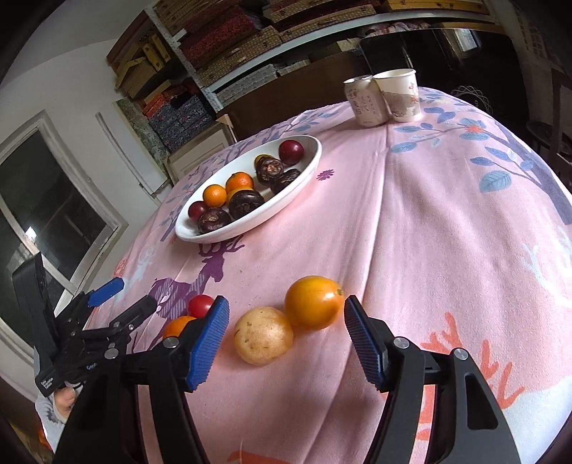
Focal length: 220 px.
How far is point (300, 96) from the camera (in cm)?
99.0
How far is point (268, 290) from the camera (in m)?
0.193
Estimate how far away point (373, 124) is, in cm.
32.0
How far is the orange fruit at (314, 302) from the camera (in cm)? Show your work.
True size ≈ 3.5 cm
Endpoints: (314, 275), (314, 330)
Size in the image = 330 - 275 = 55 px
Depth = focal length * true size / size in the image = 220 * 3.5 / 55 = 14.0 cm
